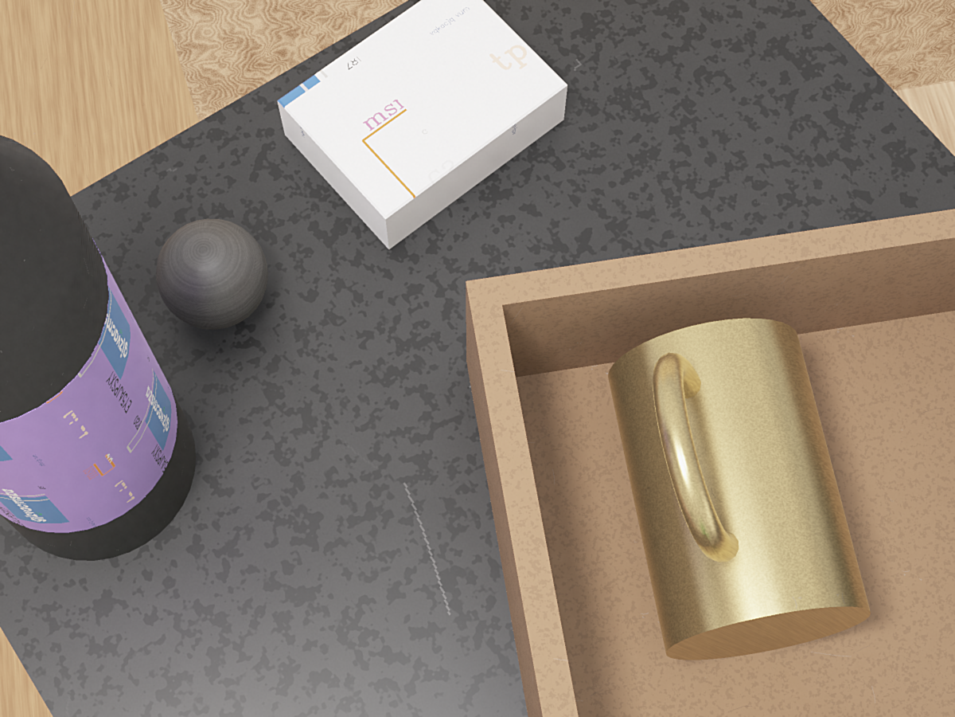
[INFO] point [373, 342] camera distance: 24 in
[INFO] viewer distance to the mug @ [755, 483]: 20 in
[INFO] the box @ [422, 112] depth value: 24 in
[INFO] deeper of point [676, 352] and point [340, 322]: point [340, 322]
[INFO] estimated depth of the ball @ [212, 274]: 22 in
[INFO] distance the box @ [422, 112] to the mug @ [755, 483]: 8 in
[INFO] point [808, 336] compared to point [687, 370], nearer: point [687, 370]
